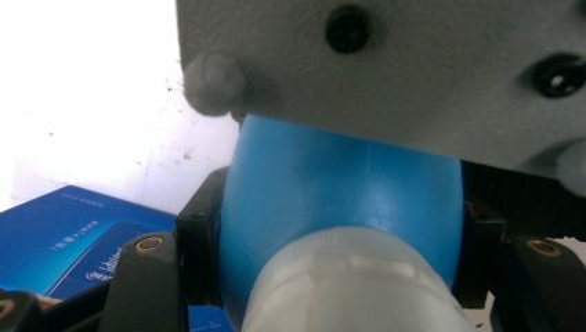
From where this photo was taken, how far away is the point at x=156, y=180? Approximately 35.5 centimeters
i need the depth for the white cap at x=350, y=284 Approximately 5.0 centimeters
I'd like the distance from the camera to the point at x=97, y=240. Approximately 28.0 centimeters
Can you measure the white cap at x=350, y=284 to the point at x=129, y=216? Approximately 34.4 centimeters
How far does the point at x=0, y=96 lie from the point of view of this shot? Approximately 32.9 centimeters
